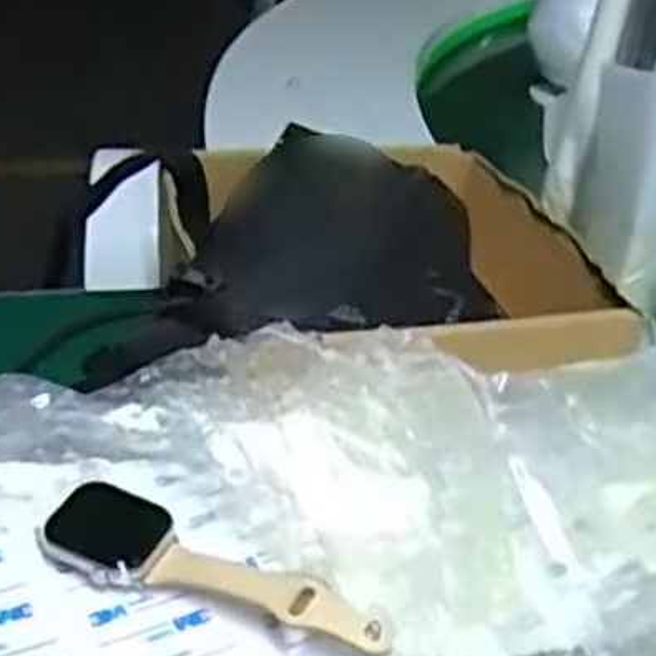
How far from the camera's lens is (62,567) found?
1.273ft

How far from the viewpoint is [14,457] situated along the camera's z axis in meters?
0.421

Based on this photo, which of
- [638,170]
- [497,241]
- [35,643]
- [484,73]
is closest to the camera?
[35,643]

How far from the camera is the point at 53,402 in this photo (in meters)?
0.431

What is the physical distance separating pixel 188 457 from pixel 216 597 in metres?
0.070

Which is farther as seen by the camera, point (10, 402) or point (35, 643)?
point (10, 402)

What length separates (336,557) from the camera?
388mm

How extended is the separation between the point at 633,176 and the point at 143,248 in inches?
11.95

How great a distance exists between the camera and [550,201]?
0.645m

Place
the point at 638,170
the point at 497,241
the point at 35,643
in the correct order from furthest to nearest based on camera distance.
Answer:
1. the point at 497,241
2. the point at 638,170
3. the point at 35,643

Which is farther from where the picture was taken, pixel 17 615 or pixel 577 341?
pixel 577 341

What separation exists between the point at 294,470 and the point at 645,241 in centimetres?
26.9

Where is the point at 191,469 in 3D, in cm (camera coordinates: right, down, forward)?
(-5.4, 5.6, 43.3)

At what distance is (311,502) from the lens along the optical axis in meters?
0.407

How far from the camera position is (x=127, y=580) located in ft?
1.251

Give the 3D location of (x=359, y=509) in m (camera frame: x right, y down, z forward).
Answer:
(0.012, 0.068, 0.408)

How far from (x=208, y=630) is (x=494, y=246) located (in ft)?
1.355

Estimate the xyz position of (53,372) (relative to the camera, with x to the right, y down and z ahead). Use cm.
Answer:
(-11.3, 1.8, 44.8)

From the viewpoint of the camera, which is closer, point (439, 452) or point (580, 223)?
point (439, 452)

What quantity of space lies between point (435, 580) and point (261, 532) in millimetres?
75

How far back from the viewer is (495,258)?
2.391 ft

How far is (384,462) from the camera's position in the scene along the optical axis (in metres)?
0.409

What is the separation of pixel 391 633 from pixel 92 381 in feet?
0.545
